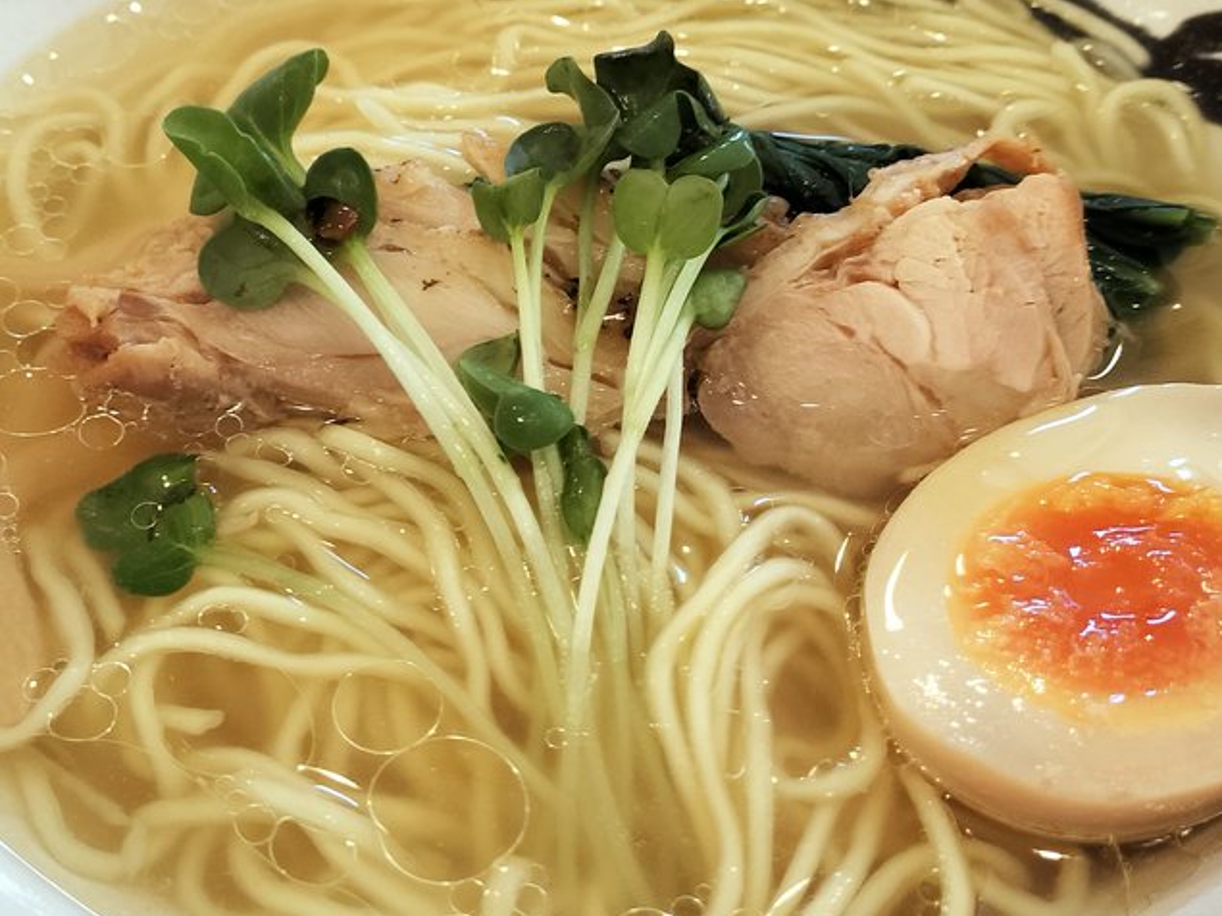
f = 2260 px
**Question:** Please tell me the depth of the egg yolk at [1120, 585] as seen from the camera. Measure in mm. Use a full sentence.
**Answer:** Relative to the camera, the egg yolk at [1120, 585] sits at a depth of 226 mm.

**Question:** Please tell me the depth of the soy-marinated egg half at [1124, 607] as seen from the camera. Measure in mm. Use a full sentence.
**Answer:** Relative to the camera, the soy-marinated egg half at [1124, 607] sits at a depth of 225 mm.

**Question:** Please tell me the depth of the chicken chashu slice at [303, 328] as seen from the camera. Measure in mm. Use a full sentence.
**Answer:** Relative to the camera, the chicken chashu slice at [303, 328] sits at a depth of 254 mm.

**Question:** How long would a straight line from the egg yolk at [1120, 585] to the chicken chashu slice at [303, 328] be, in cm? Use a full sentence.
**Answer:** The straight-line distance between the egg yolk at [1120, 585] and the chicken chashu slice at [303, 328] is 9.3 cm.

